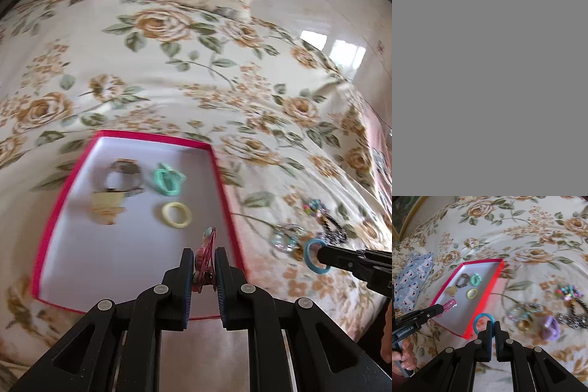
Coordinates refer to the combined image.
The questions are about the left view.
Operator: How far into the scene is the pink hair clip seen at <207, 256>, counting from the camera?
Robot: About 0.110 metres
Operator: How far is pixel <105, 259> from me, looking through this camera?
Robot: About 0.176 metres
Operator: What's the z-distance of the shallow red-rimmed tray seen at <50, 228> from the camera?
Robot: About 0.155 metres
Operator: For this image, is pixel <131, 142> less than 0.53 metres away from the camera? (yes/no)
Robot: Yes
